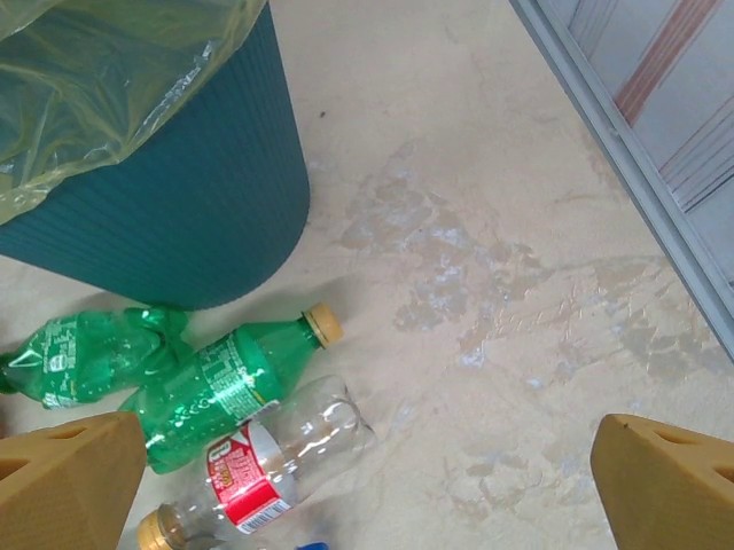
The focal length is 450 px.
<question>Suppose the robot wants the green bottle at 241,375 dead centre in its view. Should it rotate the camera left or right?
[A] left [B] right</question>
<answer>[A]</answer>
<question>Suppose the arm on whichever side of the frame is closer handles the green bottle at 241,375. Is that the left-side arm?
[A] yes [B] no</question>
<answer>[A]</answer>
